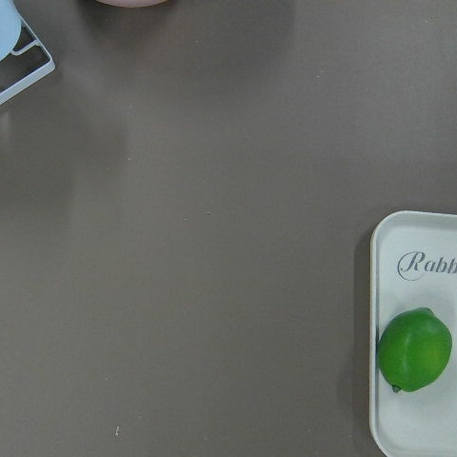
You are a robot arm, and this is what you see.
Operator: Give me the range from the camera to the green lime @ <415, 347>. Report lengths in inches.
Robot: Roughly 13.9 in.
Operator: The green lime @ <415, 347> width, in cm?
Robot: Something like 6.5 cm.
